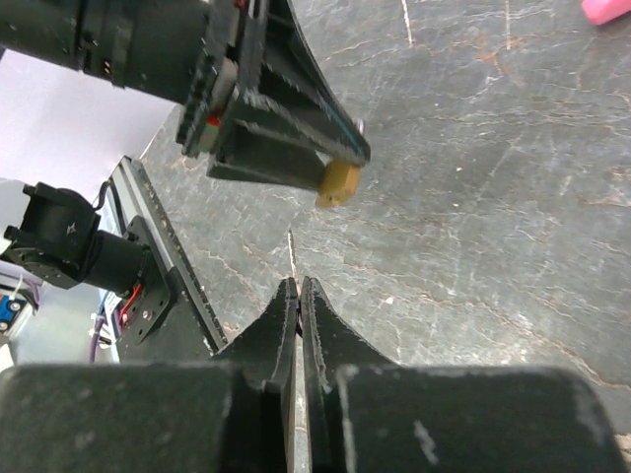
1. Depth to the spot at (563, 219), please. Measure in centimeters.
Around 22.6 cm.
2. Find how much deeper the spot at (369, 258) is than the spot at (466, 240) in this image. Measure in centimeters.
Around 4.2 cm.
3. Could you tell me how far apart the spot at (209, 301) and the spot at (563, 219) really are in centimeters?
Around 30.0 cm.
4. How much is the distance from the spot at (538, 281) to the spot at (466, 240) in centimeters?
Around 4.8 cm.
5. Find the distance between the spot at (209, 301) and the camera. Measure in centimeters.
Around 40.3 cm.
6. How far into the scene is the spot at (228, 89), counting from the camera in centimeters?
Around 19.9 cm.
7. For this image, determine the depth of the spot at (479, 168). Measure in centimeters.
Around 27.0 cm.
